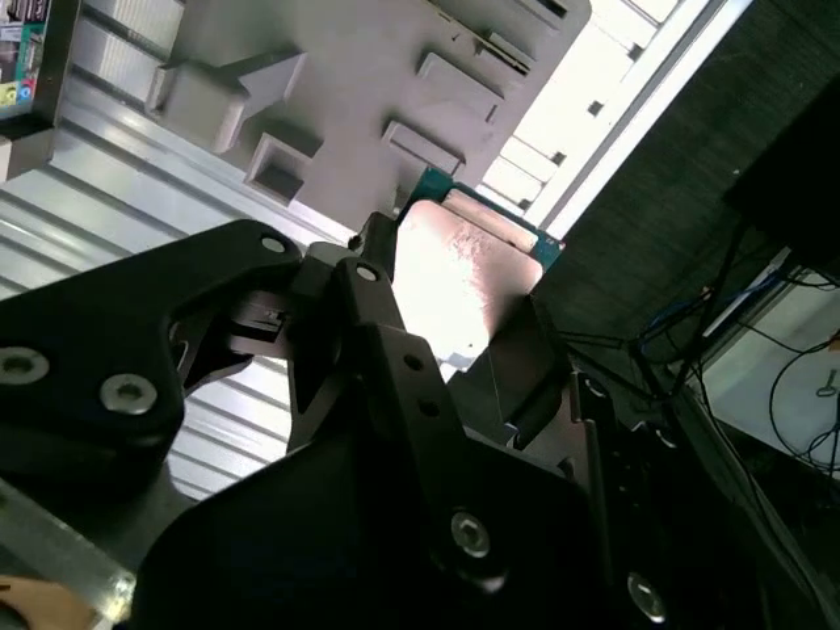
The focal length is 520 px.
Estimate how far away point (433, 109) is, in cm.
34.4
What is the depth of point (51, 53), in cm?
32.3
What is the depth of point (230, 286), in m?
0.094
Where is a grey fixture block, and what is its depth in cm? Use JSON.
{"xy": [450, 82], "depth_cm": 32.4}
